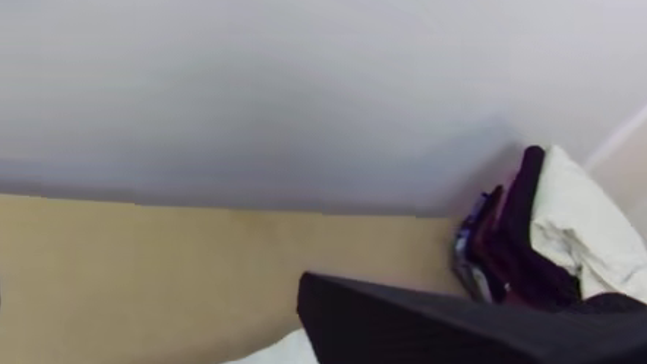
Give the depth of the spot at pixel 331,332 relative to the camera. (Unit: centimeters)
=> 9.8 cm
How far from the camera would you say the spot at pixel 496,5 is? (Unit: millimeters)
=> 511 mm
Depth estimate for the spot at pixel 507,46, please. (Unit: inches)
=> 22.7 in
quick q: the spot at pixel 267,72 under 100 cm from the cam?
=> Yes
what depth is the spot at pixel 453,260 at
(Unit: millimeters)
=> 727 mm
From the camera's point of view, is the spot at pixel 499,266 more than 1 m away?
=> No
